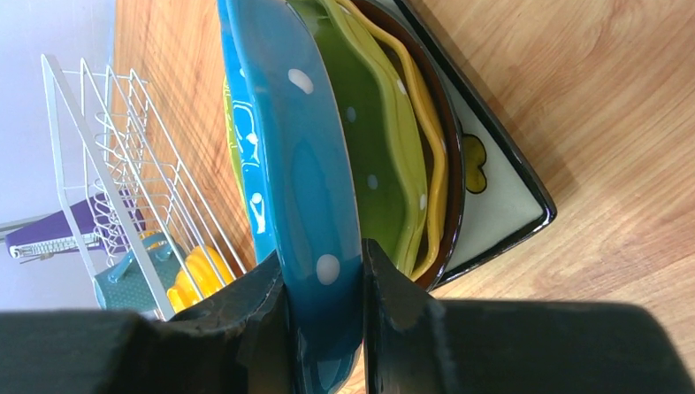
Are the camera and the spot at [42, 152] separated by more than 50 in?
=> No.
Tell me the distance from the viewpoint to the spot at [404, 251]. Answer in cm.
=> ~16.3 cm.
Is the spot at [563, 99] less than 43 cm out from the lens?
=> Yes.
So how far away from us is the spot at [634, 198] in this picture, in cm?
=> ~16.4 cm.
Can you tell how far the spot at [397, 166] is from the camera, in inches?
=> ~5.9 in.
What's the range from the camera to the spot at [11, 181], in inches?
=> ~29.1 in.
